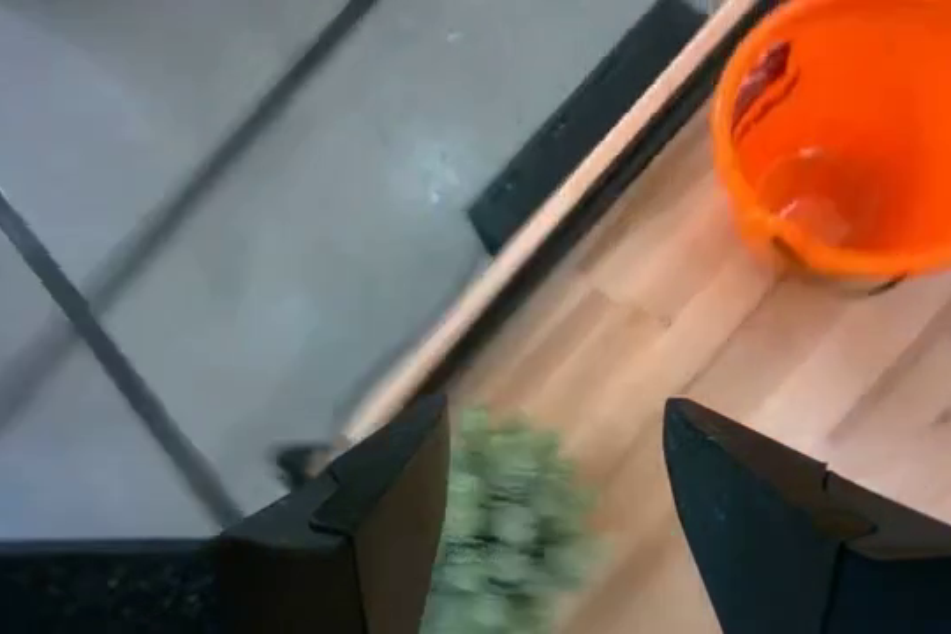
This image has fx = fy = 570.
To center the plant at (515, 546) on the gripper's axis, what sideways and vertical motion is required? Reply in plain English. Answer: Relative to where the gripper currently aims, the plant at (515, 546) lies 0.3 in to the left and 6.4 in down.
Is the orange basket at (886, 120) less than 7.2 in away from the gripper tips or not? Answer yes or no. Answer: no
Would moving the gripper 8 in in its pointing direction leave it still before the plant at (515, 546)? Answer yes or no. Answer: no
